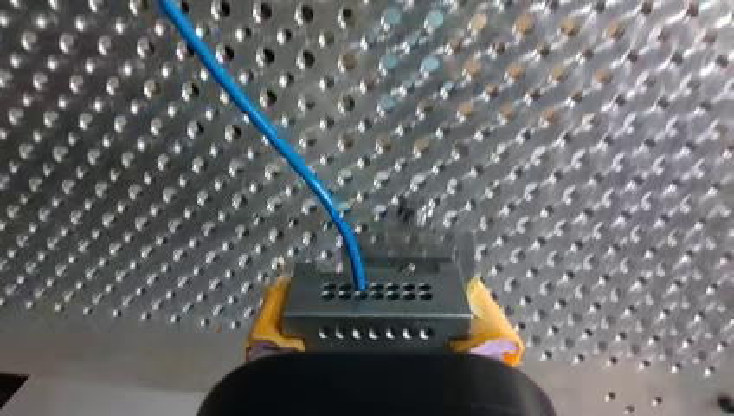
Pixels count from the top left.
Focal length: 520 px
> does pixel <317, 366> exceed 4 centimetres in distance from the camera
Yes.
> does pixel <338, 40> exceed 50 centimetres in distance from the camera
No.
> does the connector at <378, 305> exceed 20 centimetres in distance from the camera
No.
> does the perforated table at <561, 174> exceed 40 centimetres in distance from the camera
No.
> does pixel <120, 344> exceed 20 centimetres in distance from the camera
Yes.
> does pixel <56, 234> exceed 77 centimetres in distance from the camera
No.
